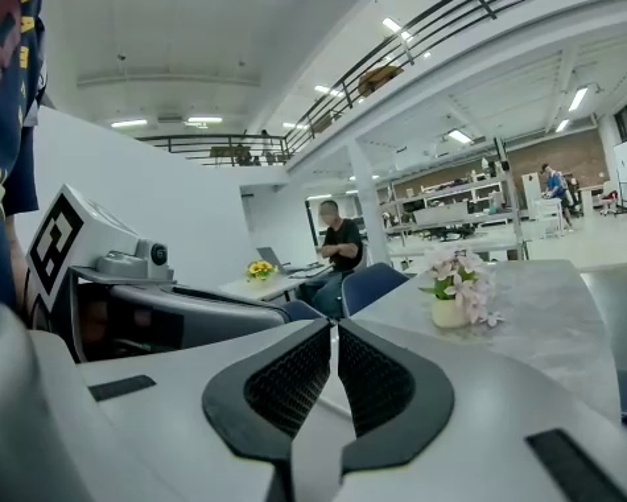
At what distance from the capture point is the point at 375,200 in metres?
3.039

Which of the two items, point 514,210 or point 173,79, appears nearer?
point 514,210

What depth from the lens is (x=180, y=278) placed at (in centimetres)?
218.5

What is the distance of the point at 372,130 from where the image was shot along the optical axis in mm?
2707

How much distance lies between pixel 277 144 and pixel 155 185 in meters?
3.614

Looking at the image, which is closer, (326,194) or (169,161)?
(169,161)

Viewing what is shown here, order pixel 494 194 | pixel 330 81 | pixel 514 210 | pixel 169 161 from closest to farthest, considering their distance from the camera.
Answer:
pixel 514 210 → pixel 494 194 → pixel 169 161 → pixel 330 81

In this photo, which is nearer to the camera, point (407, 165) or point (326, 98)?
point (407, 165)

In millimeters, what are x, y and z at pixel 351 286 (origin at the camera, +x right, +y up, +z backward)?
(159, -149, -828)

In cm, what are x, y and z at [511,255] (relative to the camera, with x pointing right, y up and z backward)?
(265.0, -14.9, -197.1)

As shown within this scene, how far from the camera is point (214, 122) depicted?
5.808 m

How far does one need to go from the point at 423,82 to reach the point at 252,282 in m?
2.898

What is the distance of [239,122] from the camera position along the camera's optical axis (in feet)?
20.250

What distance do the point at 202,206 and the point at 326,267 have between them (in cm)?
202.6

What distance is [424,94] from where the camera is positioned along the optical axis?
1.797m

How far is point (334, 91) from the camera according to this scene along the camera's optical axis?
334.5 centimetres

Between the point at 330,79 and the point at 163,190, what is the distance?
4.992 m

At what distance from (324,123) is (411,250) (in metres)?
3.210

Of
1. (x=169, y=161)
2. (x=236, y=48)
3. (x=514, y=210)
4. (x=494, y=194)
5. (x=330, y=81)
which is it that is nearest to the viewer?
(x=514, y=210)

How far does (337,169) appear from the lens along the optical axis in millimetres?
4849

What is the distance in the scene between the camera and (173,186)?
2.247 m

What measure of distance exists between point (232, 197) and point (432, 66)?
325.4 centimetres

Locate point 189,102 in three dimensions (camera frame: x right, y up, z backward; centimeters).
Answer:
(-406.6, 450.5, -480.5)
